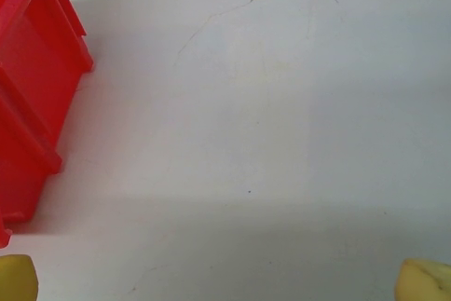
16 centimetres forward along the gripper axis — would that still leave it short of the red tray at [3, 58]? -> no
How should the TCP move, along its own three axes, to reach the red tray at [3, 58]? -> left 10 centimetres, up 3 centimetres and forward 10 centimetres
